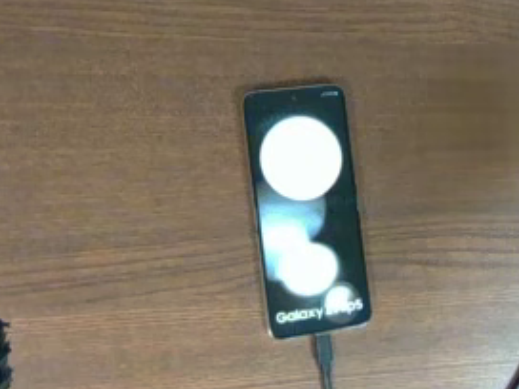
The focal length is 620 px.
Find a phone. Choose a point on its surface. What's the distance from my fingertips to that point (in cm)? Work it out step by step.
Where the fingertips would meet: at (299, 363), depth ≈ 9.5 cm
Phone: at (302, 170), depth ≈ 41.9 cm
Forward = object depth − fingertip depth = 41.9 − 9.5 = 32.4 cm
Right of the fingertips ≈ -0.2 cm
Down from the fingertips ≈ -1.6 cm
Distance = √(forward² + right² + down²) = √(32.4² + (-0.2)² + (-1.6)²) = 32.4 cm
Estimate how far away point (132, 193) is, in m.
0.399
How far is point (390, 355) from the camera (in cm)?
42.8
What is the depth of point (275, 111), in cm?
41.8
